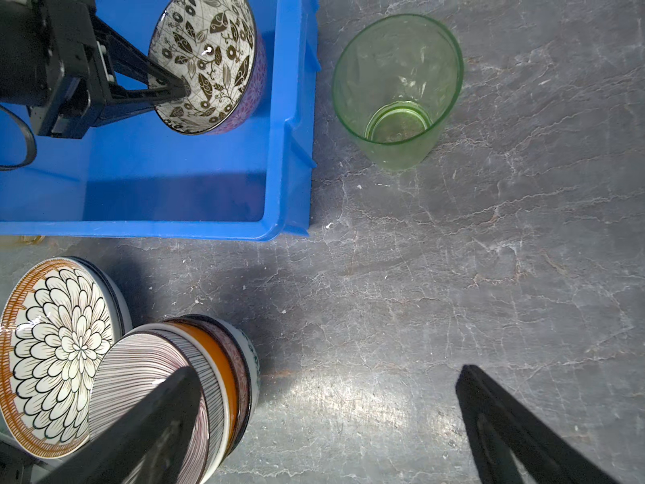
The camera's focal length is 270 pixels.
more distant of pixel (529, 146) / pixel (66, 446) ... pixel (66, 446)
lens-to-pixel (562, 63) distance ... 217 mm
range to pixel (68, 282) ... 354 mm
true distance pixel (68, 282) to pixel (562, 63) ... 573 mm
depth of pixel (161, 391) ... 81 mm
pixel (26, 316) depth value ... 359 mm
